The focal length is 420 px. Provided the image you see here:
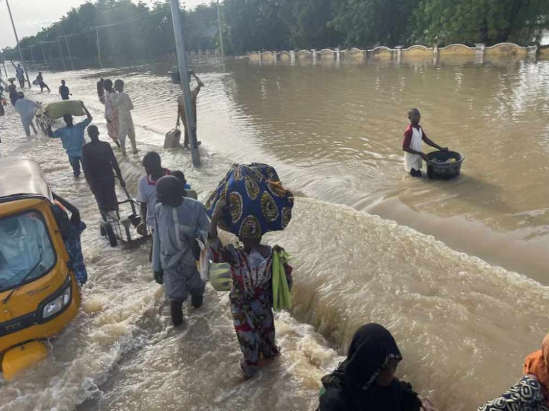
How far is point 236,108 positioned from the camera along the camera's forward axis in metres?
20.1

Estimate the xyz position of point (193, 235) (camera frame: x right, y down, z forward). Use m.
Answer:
(-0.83, 0.31, 4.27)

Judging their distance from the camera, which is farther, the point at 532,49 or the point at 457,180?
the point at 532,49

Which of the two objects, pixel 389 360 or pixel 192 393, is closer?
pixel 389 360

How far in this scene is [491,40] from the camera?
3073cm

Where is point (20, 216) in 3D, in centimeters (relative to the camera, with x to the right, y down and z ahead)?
(-270, 11, 442)

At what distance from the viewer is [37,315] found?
424 cm

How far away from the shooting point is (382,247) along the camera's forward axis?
654 centimetres

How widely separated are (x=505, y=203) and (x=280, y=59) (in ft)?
144

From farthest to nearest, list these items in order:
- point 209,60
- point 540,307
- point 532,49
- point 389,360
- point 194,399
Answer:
point 209,60 > point 532,49 > point 540,307 > point 194,399 > point 389,360

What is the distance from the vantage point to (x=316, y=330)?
509 cm

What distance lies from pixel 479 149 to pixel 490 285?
637cm

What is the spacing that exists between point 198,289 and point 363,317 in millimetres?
2008

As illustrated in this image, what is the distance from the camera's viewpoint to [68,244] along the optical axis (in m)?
5.15

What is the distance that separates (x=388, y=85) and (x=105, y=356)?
813 inches

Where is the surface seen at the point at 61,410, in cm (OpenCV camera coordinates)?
(-205, 198, 399)

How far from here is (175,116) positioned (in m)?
19.3

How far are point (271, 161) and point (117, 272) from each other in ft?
19.4

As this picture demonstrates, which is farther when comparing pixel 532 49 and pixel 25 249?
pixel 532 49

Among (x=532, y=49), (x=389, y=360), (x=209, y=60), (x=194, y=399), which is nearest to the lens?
(x=389, y=360)

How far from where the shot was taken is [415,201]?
8049mm

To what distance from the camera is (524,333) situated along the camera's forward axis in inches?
180

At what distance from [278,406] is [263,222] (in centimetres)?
191
